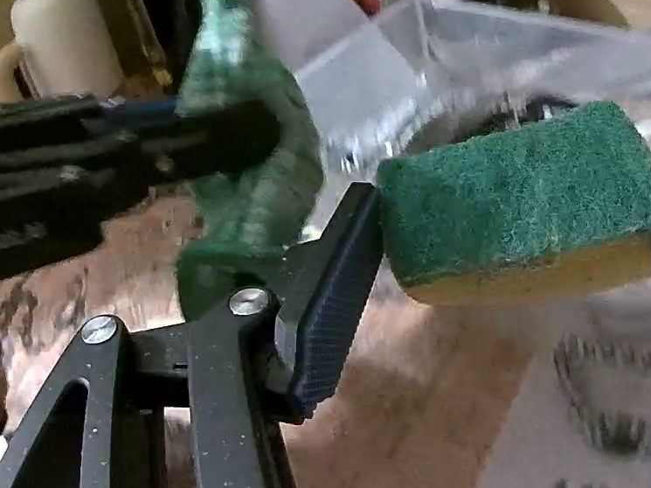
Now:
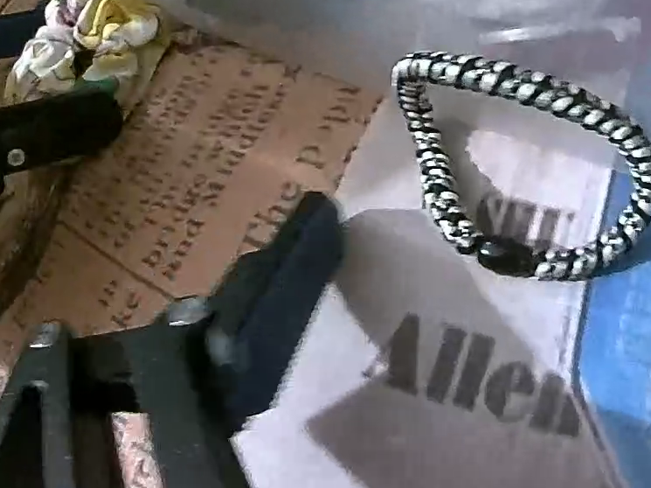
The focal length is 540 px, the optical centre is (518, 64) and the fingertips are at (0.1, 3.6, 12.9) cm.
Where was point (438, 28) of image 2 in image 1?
[575, 322]
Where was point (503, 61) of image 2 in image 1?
[620, 346]
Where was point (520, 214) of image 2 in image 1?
[626, 419]
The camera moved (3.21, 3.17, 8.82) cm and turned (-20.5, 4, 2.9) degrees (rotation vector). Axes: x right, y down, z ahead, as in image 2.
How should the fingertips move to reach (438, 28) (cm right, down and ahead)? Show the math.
Match in image 1: (575, 322)
Lens distortion: too large to triangulate
Depth by eye ≈ 11.0 cm
Right of the camera = (x - centre x) * depth / focal length = (438 - 518) * 11.0 / 540 = -1.6 cm
Down from the camera = (y - centre y) * depth / focal length = (28 - 64) * 11.0 / 540 = -0.7 cm
Offset = (right, down, depth) - fingertips = (-1.6, -0.7, 11.0) - (0.1, 3.6, 12.9) = (-1.7, -4.3, -1.9) cm
Would closing now pinch that exact spot? no
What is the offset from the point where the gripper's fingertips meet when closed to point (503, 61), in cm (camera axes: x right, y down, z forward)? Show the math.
Match in image 1: (620, 346)
Lens distortion: too large to triangulate
Depth by eye ≈ 11.0 cm
Right of the camera = (x - centre x) * depth / focal length = (503 - 518) * 11.0 / 540 = -0.3 cm
Down from the camera = (y - centre y) * depth / focal length = (61 - 64) * 11.0 / 540 = -0.1 cm
Offset = (right, down, depth) - fingertips = (-0.3, -0.1, 11.0) - (0.1, 3.6, 12.9) = (-0.4, -3.7, -1.9) cm
Would closing now pinch that exact spot? no
